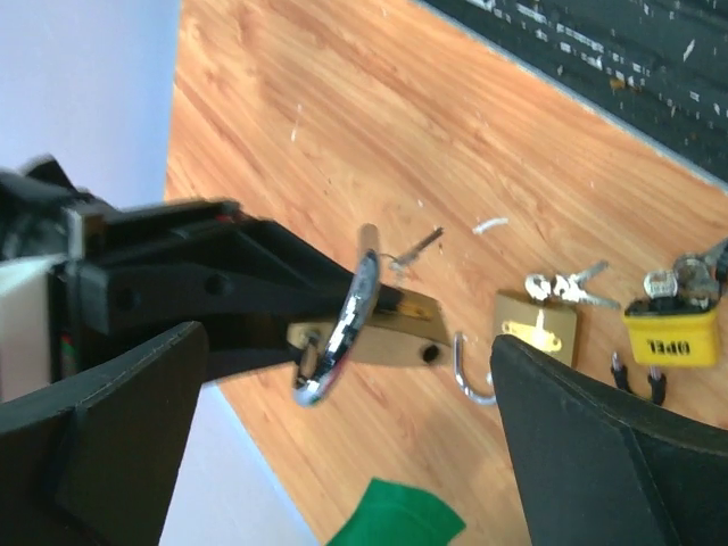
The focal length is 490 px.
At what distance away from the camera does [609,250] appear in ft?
1.091

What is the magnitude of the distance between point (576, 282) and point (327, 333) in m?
0.225

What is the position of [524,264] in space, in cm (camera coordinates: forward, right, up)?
(38.1, 12.3, 0.6)

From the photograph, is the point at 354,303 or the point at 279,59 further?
the point at 279,59

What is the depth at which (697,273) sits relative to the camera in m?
0.289

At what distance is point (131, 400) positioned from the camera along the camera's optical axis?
9.7cm

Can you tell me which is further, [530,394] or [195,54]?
[195,54]

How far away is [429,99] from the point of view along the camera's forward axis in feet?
1.339

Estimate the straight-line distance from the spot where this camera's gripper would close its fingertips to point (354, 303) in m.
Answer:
0.039

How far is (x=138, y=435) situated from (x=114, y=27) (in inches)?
31.01

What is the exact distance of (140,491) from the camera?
102mm

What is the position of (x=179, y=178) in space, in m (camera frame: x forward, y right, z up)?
(0.788, -0.301, 0.154)

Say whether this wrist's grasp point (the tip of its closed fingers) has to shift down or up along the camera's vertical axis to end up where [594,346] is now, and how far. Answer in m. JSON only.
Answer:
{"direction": "down", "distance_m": 0.033}

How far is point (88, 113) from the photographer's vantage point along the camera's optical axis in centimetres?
75.8

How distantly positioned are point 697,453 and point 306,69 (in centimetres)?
51.2

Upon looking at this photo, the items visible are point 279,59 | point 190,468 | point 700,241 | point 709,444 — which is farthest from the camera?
point 190,468

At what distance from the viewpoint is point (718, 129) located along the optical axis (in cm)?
27.7

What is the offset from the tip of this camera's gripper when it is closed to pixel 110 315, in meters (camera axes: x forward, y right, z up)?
(0.008, -0.077, 0.006)

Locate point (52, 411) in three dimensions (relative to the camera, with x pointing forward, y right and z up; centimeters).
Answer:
(7.7, -5.1, -2.2)

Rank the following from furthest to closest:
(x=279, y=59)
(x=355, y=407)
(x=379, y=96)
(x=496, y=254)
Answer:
(x=355, y=407) > (x=279, y=59) > (x=379, y=96) > (x=496, y=254)

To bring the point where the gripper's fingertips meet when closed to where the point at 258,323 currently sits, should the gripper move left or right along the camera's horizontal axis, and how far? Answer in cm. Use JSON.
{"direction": "left", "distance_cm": 3.9}

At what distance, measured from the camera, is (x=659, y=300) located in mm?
301

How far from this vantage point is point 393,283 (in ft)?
1.605

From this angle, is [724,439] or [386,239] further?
[386,239]

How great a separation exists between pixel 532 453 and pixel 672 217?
0.251m

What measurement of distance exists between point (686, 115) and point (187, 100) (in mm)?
633

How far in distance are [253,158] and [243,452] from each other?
49.5 centimetres
